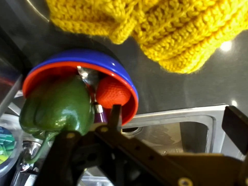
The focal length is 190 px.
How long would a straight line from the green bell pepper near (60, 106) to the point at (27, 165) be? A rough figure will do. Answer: Estimated: 12 inches.
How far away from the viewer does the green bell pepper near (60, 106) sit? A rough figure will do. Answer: 8 inches, roughly.
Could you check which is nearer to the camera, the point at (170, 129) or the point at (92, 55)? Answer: The point at (92, 55) is nearer the lens.
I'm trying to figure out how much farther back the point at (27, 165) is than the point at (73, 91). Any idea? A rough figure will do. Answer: My estimate is 8 inches.
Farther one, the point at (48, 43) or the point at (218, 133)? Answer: I think the point at (218, 133).
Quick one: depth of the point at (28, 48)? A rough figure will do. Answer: The point at (28, 48) sits about 10 inches away.
